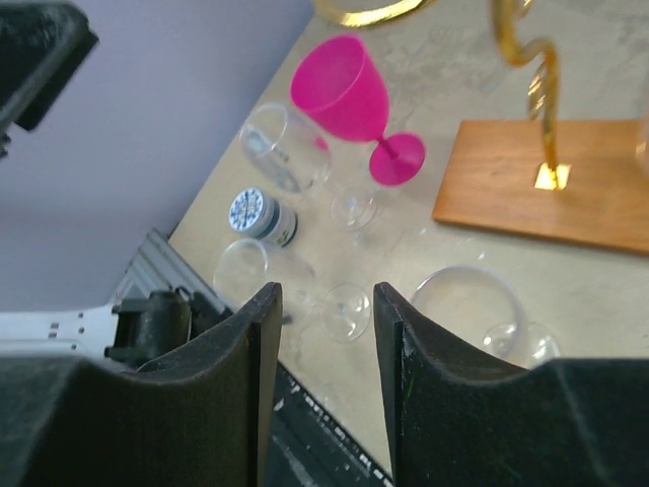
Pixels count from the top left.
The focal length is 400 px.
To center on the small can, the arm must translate left.
